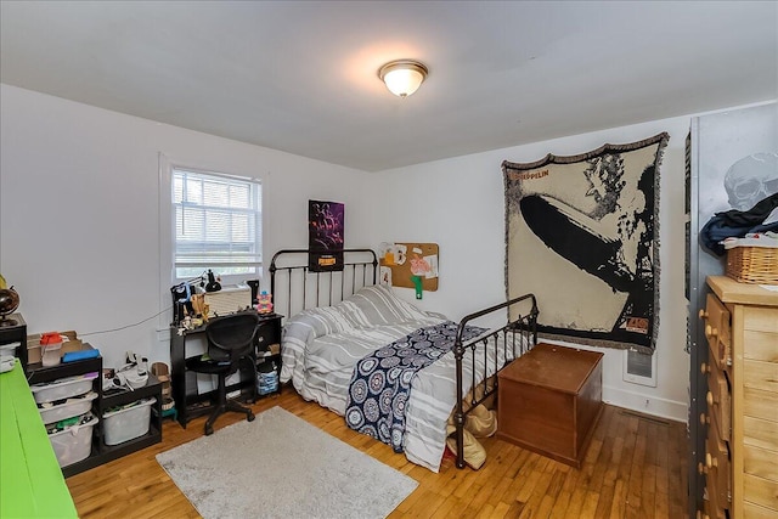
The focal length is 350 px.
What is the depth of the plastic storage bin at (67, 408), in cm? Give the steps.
Endpoints: (39, 411), (97, 396)
True size ≈ 36.3 cm
Apparent size = sqrt((97 - 39)^2 + (411 - 396)^2) = 60 px
Distance from the camera = focal length * true size / apparent size = 350 * 36.3 / 60 = 211.7 cm
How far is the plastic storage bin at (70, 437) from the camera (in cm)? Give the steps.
Endpoints: (48, 437), (97, 421)
True size ≈ 31.6 cm
Apparent size = sqrt((97 - 48)^2 + (437 - 421)^2) = 52 px
Distance from the camera = focal length * true size / apparent size = 350 * 31.6 / 52 = 212.7 cm
